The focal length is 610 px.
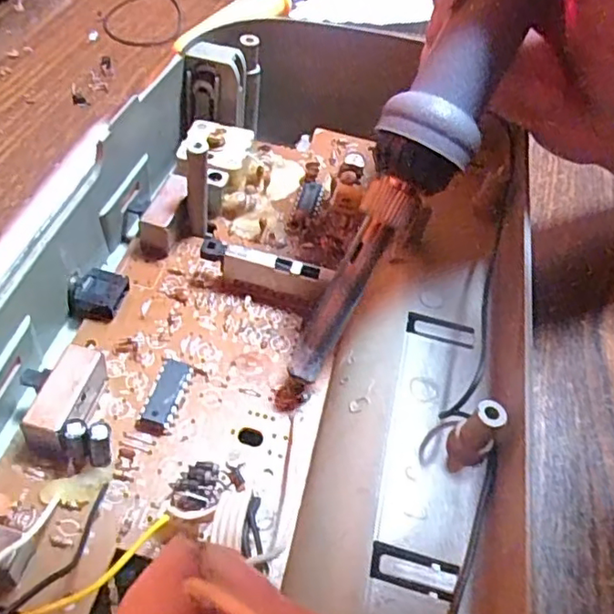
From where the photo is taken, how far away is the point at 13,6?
0.976ft

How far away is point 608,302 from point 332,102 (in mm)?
124

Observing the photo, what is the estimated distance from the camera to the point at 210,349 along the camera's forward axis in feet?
0.536

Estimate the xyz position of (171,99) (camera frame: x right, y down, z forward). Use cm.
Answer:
(-4.5, -6.9, 19.8)

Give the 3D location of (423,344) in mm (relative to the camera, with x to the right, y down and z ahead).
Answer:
(29, 9, 155)

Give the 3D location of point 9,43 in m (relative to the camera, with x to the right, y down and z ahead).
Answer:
(-0.142, -0.126, 0.278)

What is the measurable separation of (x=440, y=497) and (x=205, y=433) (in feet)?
0.184

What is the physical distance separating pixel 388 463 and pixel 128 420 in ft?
0.205

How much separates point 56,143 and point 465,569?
215 mm

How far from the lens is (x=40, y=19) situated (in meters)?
0.297

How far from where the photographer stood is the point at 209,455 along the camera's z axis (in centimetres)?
14.4

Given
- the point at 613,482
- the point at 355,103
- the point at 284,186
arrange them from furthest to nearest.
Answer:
the point at 355,103, the point at 284,186, the point at 613,482

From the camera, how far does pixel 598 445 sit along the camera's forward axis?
189 mm

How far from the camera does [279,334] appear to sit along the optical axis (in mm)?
170

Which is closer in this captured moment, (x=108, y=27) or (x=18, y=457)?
(x=18, y=457)

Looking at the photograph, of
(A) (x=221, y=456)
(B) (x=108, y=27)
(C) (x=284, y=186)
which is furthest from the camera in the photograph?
(B) (x=108, y=27)

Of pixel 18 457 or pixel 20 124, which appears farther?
pixel 20 124

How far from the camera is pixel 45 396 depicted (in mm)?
135

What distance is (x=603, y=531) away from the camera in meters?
0.172

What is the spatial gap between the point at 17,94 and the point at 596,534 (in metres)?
0.271

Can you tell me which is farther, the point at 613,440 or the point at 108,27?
the point at 108,27

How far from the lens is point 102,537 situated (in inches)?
5.01
